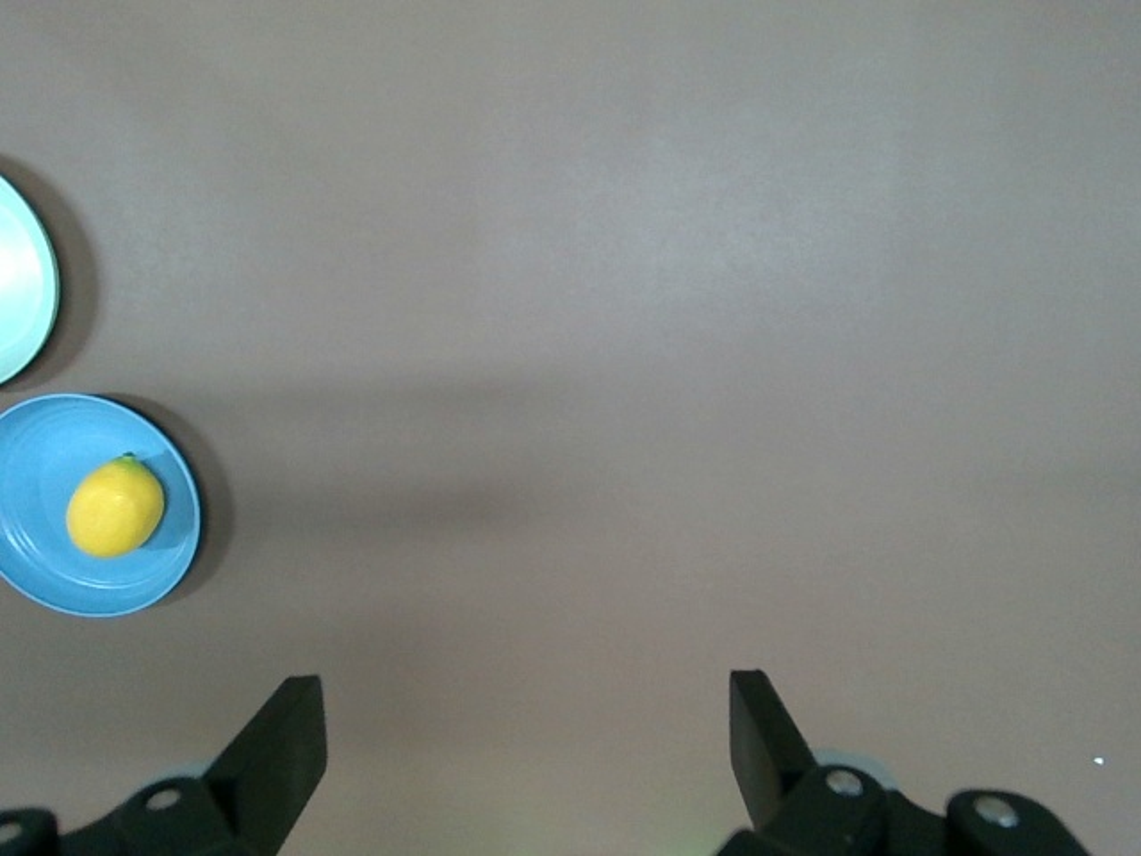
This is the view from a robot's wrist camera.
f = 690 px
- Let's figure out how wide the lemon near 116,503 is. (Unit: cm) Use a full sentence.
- The lemon near 116,503 is approximately 8.2 cm in width.
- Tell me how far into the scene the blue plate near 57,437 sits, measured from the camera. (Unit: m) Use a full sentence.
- The blue plate near 57,437 lies at roughly 0.588 m from the camera.
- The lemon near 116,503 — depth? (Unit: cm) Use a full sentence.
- The lemon near 116,503 lies at roughly 54.5 cm from the camera.
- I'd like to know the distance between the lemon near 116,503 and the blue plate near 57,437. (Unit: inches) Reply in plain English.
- Straight-line distance, the lemon near 116,503 to the blue plate near 57,437: 4.1 in.
